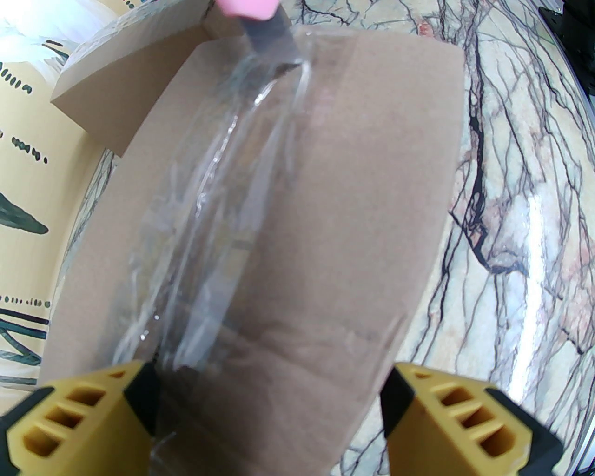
Depth-wise, along the approach, the pink utility knife lies in front of the fingers by 38 millimeters.
